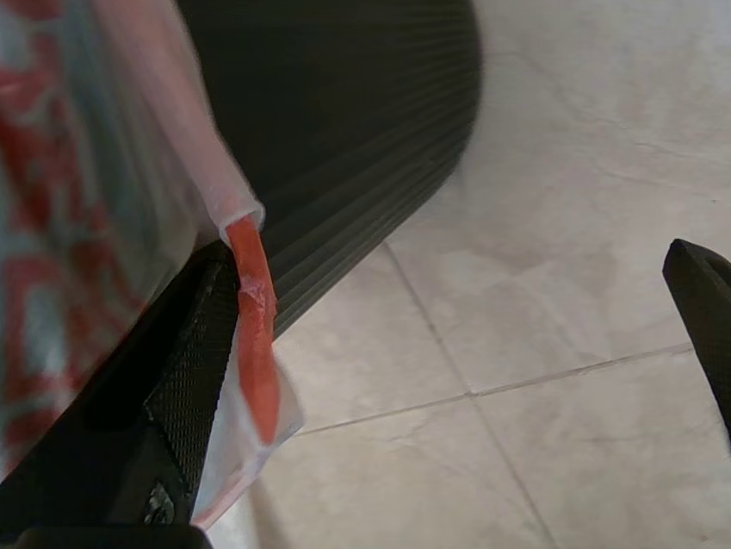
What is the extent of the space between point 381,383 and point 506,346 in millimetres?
112

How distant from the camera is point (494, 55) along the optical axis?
29.0cm

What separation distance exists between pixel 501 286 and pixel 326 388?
18.7cm

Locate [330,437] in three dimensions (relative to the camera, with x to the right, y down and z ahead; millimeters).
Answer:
(-31, 143, 487)

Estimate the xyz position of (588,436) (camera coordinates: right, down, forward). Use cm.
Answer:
(15.0, 11.0, 36.0)

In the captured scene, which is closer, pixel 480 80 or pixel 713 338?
pixel 713 338

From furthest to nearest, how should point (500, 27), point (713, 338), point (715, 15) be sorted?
point (500, 27) > point (715, 15) > point (713, 338)

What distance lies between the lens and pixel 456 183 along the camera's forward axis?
0.332 m

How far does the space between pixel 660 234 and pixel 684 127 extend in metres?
0.058

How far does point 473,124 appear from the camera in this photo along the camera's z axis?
12.25 inches

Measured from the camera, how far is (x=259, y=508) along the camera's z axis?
57.2cm

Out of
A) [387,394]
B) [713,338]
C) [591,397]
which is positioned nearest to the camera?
[713,338]

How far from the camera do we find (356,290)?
40.4 centimetres

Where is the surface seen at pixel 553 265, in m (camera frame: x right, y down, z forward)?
(0.112, -0.006, 0.323)

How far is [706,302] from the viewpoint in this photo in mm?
98

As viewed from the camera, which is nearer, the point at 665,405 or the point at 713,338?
the point at 713,338

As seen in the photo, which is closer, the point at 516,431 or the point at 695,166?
the point at 695,166

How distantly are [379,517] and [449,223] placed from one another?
11.85 inches

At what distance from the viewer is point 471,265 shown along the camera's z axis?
1.150 ft

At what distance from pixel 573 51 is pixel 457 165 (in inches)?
3.52

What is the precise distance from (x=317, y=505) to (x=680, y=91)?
0.467 metres

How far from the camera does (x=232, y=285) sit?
0.106 meters

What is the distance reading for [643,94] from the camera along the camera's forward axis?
263 millimetres
